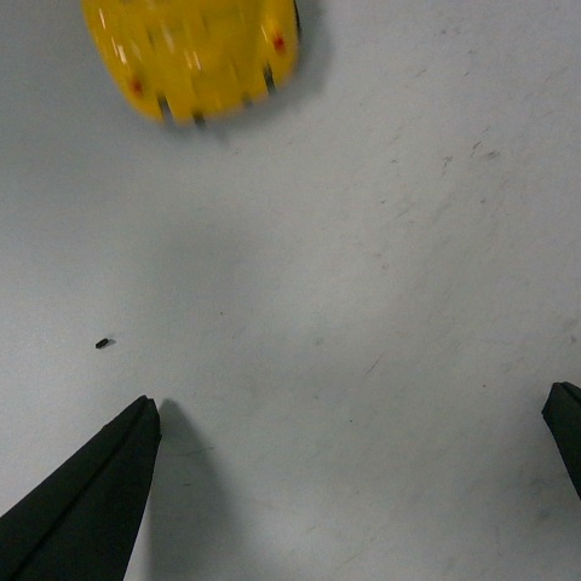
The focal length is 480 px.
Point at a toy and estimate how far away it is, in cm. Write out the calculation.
Pixel: (189, 61)
Edge pixels: (104, 61), (295, 61)
Span in pixels = 295 − 104 = 191 px
Real span ≈ 4.2 cm
Distance = focal length × real span / span in pixels = 480 × 4.2 / 191 = 10.6 cm
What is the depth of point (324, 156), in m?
0.112
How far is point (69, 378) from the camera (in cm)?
10.6
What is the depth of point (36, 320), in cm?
10.8
